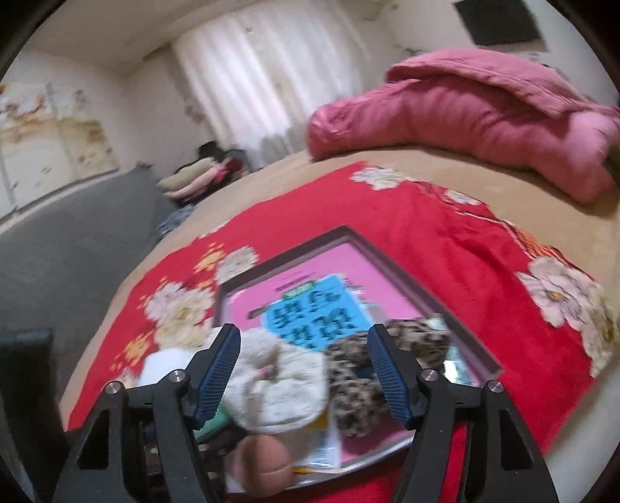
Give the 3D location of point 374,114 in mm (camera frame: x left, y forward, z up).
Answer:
(-274, 787, 600)

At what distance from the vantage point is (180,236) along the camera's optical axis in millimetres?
997

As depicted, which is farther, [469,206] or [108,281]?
[108,281]

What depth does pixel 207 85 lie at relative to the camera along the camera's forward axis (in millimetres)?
2009

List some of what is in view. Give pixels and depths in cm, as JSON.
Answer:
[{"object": "beige rounded sponge", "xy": [263, 460], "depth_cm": 10.6}, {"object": "cream speckled cloth", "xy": [271, 387], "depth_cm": 14.7}]

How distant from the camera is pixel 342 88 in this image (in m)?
2.35

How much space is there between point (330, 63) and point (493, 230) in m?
3.09

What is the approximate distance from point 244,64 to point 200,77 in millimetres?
533

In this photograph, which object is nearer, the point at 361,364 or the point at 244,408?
the point at 244,408

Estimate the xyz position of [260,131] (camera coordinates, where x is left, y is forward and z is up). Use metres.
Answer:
(0.537, 2.456, 1.562)

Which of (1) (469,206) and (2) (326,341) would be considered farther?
(1) (469,206)

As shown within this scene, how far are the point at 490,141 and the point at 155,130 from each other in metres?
3.15

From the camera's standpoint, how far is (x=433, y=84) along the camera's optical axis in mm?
474

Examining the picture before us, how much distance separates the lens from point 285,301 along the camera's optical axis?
31.6 cm

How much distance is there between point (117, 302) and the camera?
689mm

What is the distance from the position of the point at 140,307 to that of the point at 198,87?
273.8 centimetres

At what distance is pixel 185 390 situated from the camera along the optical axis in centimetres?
6.8

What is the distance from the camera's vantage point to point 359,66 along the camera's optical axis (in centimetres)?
221.5
